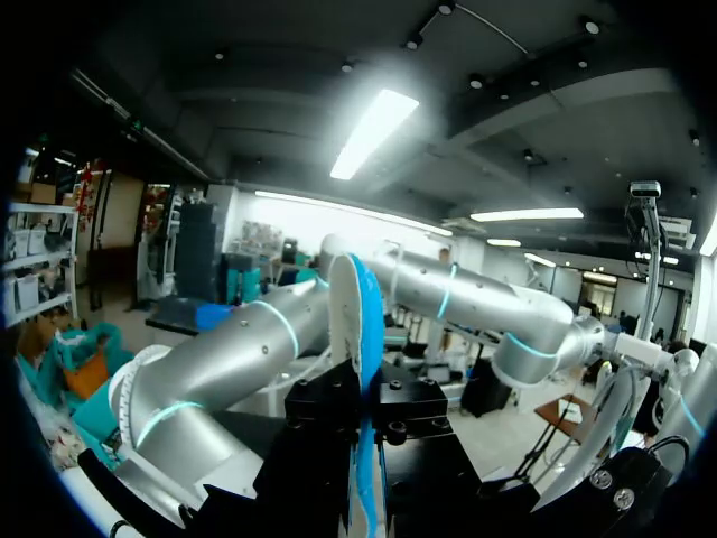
The distance between the lens and the surface at [254, 430] is 0.56 m.
From the viewpoint of this photo, the surface at [449, 241] is 5.36 m away.
The range from the camera to the surface at [393, 170] is 3.37 m.
Relative to the camera, the surface at [241, 272] is deeper than the surface at [174, 339] by 0.70 m.
Depth-wise, of the surface at [250, 113] and the surface at [399, 79], the nearer is the surface at [399, 79].
